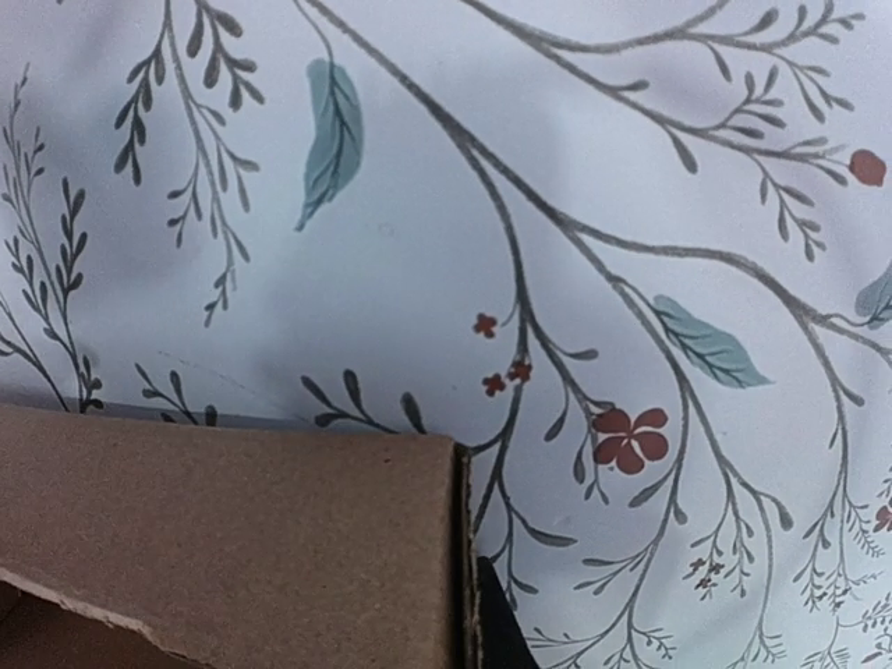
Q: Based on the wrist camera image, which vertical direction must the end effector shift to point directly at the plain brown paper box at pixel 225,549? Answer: Up.
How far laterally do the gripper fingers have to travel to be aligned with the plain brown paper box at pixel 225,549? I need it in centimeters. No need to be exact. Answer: 3 centimeters left.
